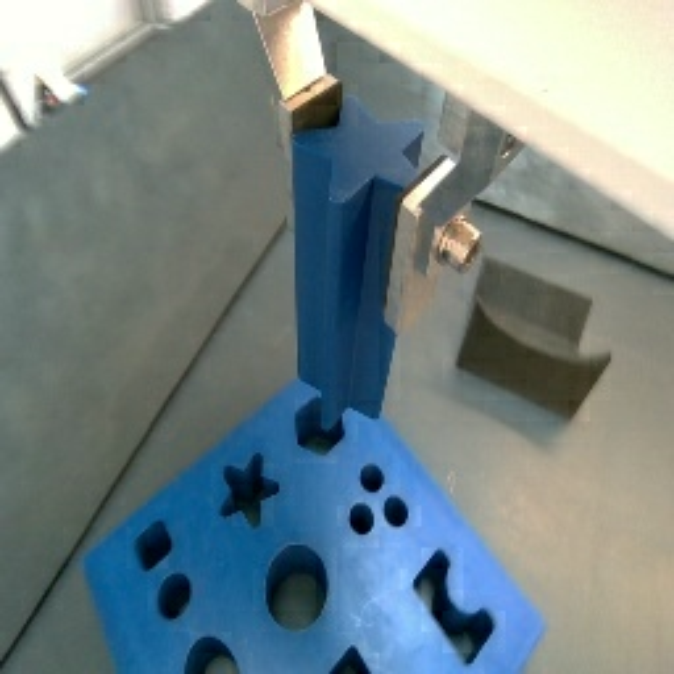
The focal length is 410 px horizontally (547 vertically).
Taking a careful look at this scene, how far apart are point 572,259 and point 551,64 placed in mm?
543

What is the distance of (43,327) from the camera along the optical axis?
336 mm

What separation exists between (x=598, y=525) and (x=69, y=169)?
524 millimetres

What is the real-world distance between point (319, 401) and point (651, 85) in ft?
1.040

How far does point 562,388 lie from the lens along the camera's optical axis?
0.394m

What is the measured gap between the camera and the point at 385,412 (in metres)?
0.410

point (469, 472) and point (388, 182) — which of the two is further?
point (469, 472)

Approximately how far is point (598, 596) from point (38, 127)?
1.808 feet

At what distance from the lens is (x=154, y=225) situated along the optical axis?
0.413m

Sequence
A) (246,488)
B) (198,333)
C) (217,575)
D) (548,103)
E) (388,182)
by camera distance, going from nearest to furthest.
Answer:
(548,103) → (388,182) → (217,575) → (246,488) → (198,333)

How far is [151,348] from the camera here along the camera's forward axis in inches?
15.71

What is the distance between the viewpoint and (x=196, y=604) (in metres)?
0.274

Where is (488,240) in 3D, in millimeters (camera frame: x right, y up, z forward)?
(211, 98, 544)

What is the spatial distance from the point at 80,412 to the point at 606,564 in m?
0.455

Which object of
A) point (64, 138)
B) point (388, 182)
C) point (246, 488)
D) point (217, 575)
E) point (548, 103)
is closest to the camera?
point (548, 103)

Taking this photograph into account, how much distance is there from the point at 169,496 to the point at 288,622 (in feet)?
0.376

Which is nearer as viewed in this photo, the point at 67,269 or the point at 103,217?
the point at 67,269

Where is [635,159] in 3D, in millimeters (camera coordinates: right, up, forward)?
(45, 20, 60)

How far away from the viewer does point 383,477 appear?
32.5 cm

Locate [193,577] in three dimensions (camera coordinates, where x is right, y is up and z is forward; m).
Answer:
(-0.093, -0.123, 0.282)

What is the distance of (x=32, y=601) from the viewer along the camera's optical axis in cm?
31.0

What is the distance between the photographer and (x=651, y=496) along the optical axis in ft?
1.224

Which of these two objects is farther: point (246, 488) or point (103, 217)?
point (103, 217)
